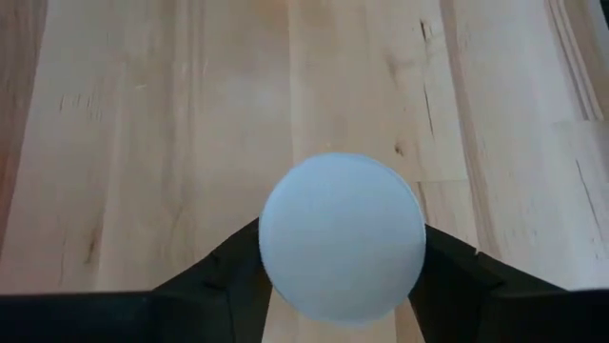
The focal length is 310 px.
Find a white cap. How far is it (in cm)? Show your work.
Location: (343, 222)
Edge pixels: (342, 153), (342, 324)
Span in the image = 324 − 153 = 171 px
Real span ≈ 4.4 cm
Depth = focal length × real span / span in the image = 310 × 4.4 / 171 = 8.0 cm
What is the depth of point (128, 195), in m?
0.149
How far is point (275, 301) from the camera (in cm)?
13.9
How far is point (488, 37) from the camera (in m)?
0.175
